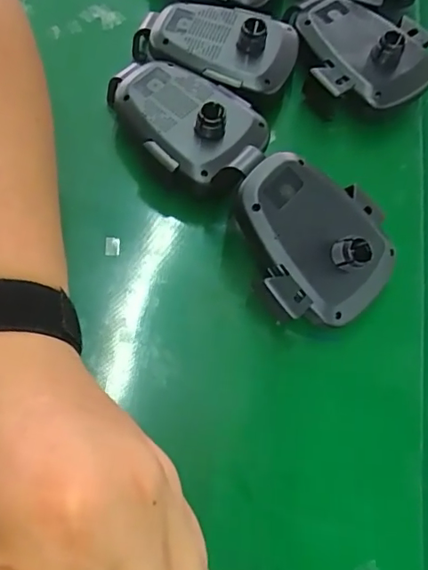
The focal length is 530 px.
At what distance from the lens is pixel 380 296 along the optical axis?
32.7 centimetres

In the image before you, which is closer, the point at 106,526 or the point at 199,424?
the point at 106,526

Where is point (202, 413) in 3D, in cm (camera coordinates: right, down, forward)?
(-0.8, 7.1, 30.1)

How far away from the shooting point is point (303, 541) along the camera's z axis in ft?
0.936

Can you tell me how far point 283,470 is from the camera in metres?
0.297

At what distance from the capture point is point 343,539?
0.289 meters

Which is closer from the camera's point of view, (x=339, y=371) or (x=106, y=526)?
(x=106, y=526)

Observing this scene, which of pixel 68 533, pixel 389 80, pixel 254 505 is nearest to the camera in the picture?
pixel 68 533

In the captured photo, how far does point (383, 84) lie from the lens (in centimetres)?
37.7

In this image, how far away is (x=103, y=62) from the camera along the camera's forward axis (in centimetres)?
39.1

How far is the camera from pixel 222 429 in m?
0.300

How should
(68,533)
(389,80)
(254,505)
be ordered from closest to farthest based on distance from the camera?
(68,533) → (254,505) → (389,80)

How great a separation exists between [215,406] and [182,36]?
25.0cm

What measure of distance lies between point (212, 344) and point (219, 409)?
1.53 inches

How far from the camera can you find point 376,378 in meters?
0.315

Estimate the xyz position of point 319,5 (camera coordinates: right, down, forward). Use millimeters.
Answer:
(75, -205, 402)

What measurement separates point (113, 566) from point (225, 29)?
347 millimetres

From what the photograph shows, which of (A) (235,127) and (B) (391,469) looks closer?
(B) (391,469)

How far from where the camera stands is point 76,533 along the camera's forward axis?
0.430 feet

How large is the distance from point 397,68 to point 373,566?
1.006 feet

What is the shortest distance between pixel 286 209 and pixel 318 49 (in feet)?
0.512

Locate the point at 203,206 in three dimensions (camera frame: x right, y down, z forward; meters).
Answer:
(-0.008, -0.051, 0.346)
